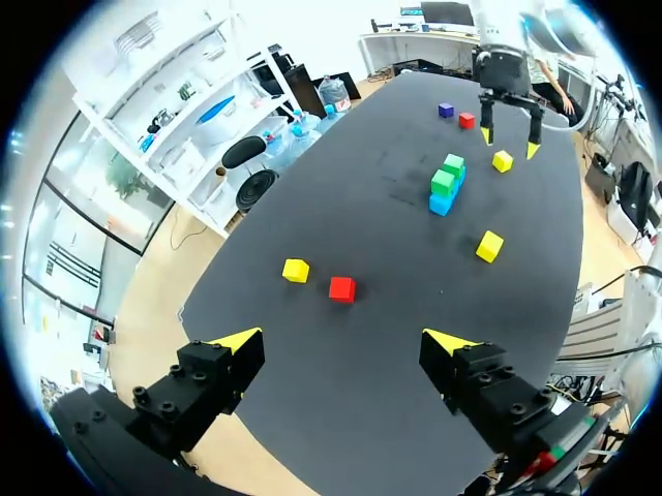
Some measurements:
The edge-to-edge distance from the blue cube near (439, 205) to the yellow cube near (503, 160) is 14.8 centimetres.
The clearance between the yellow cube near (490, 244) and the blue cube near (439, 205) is 7.6 centimetres.
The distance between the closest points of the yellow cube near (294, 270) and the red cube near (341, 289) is 5.6 centimetres.
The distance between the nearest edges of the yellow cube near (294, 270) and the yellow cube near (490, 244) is 27.0 centimetres.
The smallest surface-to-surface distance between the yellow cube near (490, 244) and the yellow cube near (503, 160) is 16.7 centimetres.
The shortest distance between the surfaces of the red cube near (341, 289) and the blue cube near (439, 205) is 17.4 centimetres.
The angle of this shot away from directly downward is 34 deg.
